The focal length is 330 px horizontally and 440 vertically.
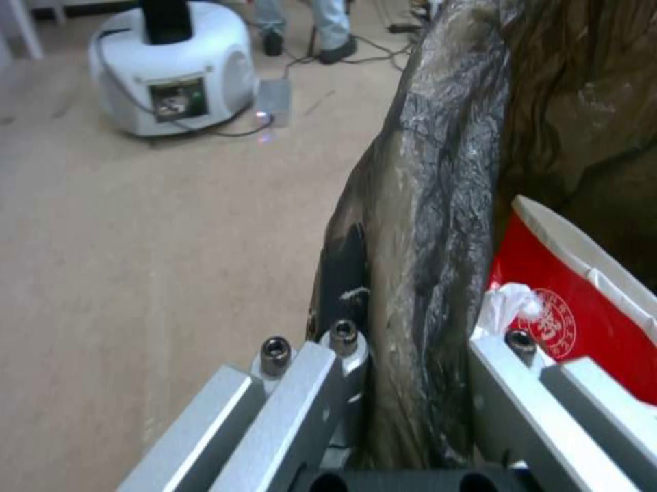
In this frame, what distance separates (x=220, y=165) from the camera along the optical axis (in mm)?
1026

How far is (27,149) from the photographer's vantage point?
107.1 cm

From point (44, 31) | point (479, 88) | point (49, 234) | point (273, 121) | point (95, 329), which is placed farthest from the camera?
point (44, 31)

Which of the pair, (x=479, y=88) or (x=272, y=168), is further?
(x=272, y=168)

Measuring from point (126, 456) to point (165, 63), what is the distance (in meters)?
0.832

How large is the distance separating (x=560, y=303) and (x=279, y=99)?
1165 millimetres

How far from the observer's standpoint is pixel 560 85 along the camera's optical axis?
198 mm

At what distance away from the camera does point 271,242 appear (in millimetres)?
832

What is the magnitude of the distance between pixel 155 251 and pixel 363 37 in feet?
4.533

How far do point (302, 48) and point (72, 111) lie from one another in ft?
3.214

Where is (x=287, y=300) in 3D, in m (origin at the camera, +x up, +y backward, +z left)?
(-0.083, -0.723, 0.093)

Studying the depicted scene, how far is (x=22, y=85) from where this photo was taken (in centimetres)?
135.2

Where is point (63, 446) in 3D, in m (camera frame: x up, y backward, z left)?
(-0.243, -0.540, 0.438)

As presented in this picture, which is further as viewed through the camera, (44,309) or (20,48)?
(20,48)

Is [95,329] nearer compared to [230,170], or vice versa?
[95,329]

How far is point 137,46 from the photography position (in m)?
0.996

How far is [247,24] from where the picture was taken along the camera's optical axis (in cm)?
182.3

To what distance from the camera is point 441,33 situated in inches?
5.53

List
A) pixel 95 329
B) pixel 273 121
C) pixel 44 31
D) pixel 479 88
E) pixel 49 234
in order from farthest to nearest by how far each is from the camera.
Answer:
pixel 44 31 → pixel 273 121 → pixel 49 234 → pixel 95 329 → pixel 479 88

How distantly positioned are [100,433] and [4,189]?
769 millimetres

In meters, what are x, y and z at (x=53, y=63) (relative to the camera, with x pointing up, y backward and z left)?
(0.628, -1.487, 1.254)

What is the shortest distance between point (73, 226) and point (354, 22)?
5.190 feet

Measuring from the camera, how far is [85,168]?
1013 millimetres
